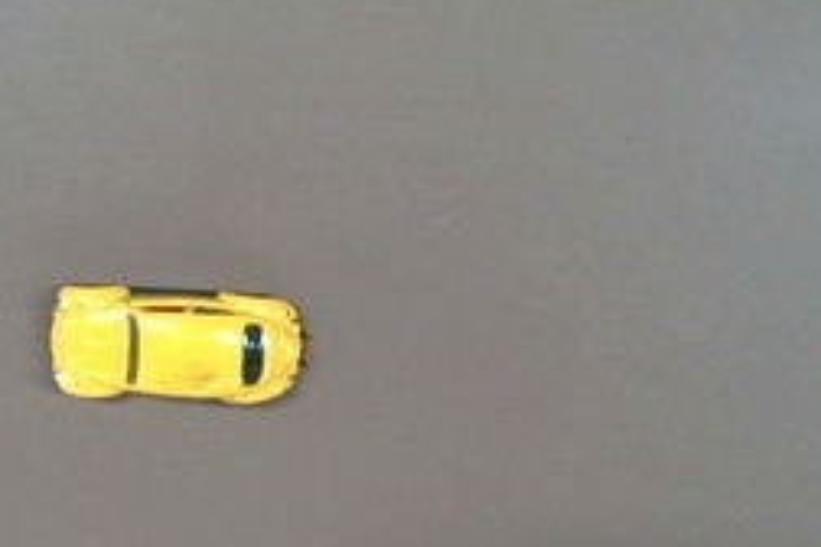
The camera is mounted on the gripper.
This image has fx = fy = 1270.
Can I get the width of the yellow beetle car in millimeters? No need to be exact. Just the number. 44
